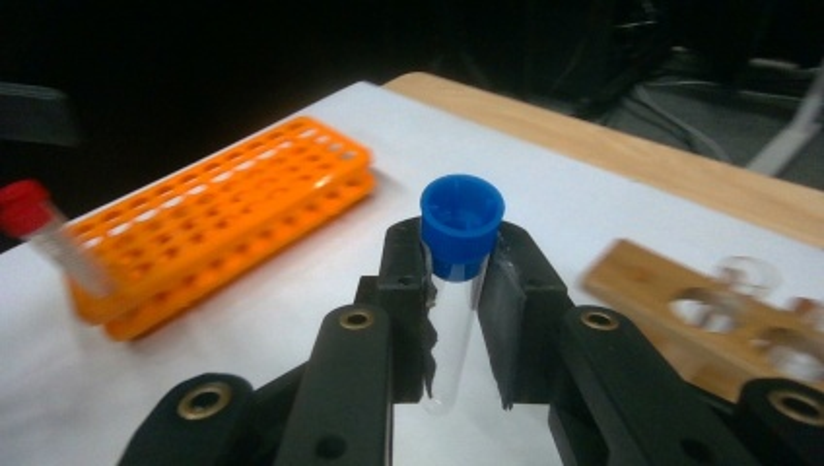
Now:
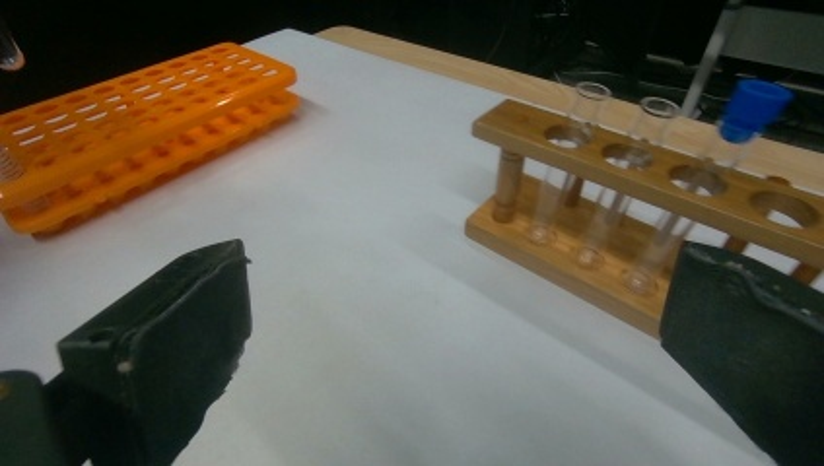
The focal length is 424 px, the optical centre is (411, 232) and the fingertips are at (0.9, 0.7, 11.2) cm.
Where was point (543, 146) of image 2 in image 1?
[673, 326]
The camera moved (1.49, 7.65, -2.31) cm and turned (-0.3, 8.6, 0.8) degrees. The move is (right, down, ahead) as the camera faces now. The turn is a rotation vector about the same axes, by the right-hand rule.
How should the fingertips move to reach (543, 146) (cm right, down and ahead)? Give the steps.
Same point in image 1: (673, 326)
Lens distortion: small
Without the rotation = (673, 326) rotated by (0.3, -8.6, -0.8) degrees = (593, 314)
Parallax in y = 314 - 146 = 168 px
Pixels from centre = 314 - 232 = 82 px
Depth = (focal length * move down - pixels from centre * move ahead) / parallax = (424 * 7.65 - 82 * (-2.31)) / 168 = (3243.6 - (-189.42)) / 168 = 3433.02 / 168 = 20.4 cm
Right of the camera = (x - centre x) * depth / focal length = (543 - 411) * 20.4 / 424 = 6.4 cm
Down from the camera = (y - centre y) * depth / focal length = (146 - 232) * 20.4 / 424 = -4.1 cm
Offset = (right, down, depth) - fingertips = (6.4, -4.1, 20.4) - (0.9, 0.7, 11.2) = (5.5, -4.8, 9.2) cm
If I closed now, would that point be between the fingertips? no
